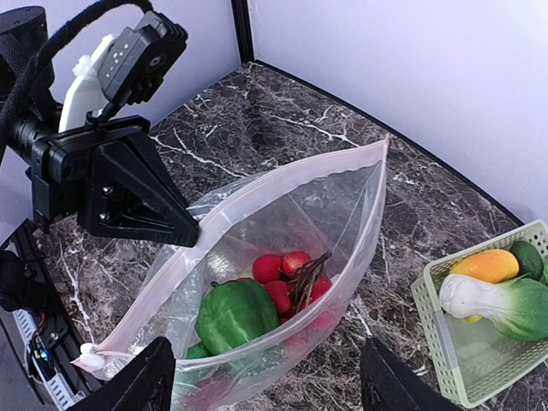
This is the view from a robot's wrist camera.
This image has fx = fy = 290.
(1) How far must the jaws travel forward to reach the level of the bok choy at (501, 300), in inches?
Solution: The bok choy at (501, 300): 5.6 inches.
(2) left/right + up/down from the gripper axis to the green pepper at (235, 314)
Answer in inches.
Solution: Move 1.1 inches left and 4.0 inches down.
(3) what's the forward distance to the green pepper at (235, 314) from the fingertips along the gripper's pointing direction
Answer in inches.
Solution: Approximately 4.5 inches.
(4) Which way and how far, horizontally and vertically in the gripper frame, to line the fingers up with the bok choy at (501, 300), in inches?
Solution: Move the gripper 12.0 inches right and 5.7 inches down.
